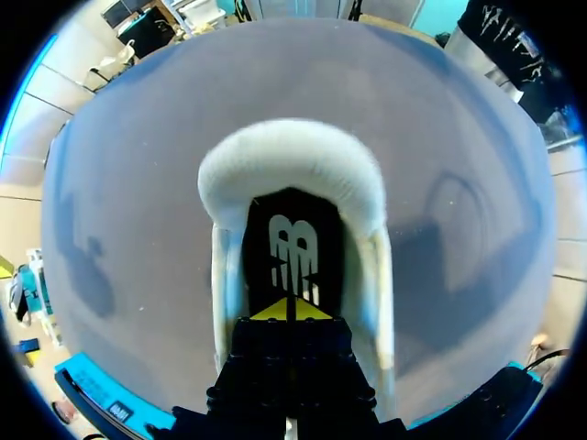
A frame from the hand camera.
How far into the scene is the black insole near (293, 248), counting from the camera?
Approx. 11.4 cm
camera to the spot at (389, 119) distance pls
Approx. 15.0 cm
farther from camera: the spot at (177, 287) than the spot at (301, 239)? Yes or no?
Yes
